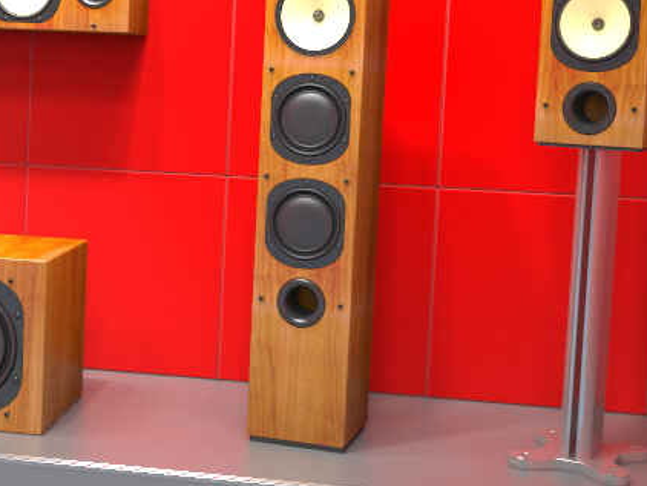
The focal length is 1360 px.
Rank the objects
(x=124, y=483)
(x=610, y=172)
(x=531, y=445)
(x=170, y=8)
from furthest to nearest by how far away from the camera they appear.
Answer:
(x=170, y=8) > (x=531, y=445) > (x=610, y=172) > (x=124, y=483)

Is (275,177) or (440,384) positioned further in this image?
(440,384)

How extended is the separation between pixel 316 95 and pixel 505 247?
2.49 ft

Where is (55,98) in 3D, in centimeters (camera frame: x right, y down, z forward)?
(-65, -35, 328)

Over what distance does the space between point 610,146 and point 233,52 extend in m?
0.99

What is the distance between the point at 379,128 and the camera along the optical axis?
288 cm

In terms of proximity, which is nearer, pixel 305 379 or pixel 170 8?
pixel 305 379

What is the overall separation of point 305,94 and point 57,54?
0.84 m

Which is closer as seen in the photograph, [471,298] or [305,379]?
[305,379]

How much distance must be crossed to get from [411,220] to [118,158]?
72 centimetres

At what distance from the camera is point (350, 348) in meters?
2.77

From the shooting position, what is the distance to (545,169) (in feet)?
10.6

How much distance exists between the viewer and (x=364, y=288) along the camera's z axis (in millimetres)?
2852

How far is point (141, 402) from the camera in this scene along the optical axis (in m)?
3.07

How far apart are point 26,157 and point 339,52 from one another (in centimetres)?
99

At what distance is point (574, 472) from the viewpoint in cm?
277

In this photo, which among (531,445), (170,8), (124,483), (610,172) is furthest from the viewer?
(170,8)

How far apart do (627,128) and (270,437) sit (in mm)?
931

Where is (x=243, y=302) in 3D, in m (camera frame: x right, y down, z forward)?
(-0.20, 0.14, 3.31)

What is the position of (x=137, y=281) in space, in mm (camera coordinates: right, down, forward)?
(-456, 95, 3319)

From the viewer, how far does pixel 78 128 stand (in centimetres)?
328

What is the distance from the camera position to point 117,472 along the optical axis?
2.56 m

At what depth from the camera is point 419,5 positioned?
319 centimetres
